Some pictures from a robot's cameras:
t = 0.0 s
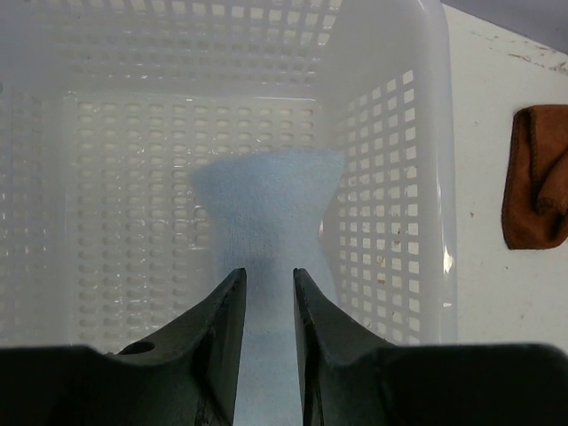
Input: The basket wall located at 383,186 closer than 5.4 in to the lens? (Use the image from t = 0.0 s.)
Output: no
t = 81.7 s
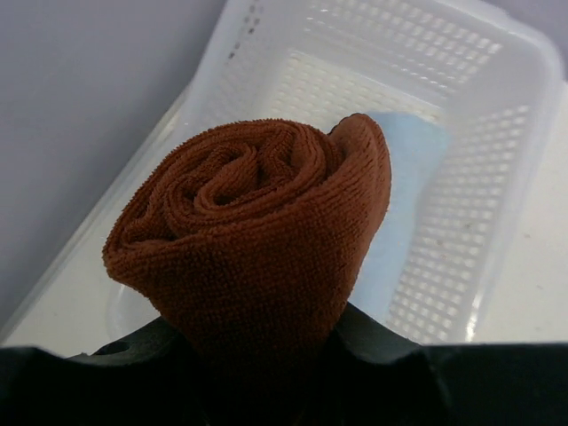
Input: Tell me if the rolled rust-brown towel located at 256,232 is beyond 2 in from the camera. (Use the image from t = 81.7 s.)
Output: yes
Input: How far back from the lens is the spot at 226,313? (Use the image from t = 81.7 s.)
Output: The spot at 226,313 has a depth from the camera of 2.9 in.
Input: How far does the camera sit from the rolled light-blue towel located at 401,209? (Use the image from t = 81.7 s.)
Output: The range from the camera to the rolled light-blue towel located at 401,209 is 11.7 in.
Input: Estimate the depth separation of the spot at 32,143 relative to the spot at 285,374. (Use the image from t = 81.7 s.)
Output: The depth of the spot at 32,143 exceeds that of the spot at 285,374 by 6.6 in.
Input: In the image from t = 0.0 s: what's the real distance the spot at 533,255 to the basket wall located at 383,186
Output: The distance separating the spot at 533,255 and the basket wall located at 383,186 is roughly 7.7 in.
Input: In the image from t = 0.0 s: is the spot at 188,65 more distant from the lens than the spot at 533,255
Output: no
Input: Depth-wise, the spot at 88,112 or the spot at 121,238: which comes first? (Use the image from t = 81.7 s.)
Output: From the camera's viewpoint, the closer of the spot at 88,112 and the spot at 121,238 is the spot at 121,238.
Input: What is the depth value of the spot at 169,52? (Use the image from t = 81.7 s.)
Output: The spot at 169,52 appears at a camera distance of 12.4 in.
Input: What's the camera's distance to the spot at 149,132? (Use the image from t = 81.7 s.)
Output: The spot at 149,132 sits 14.2 in from the camera.
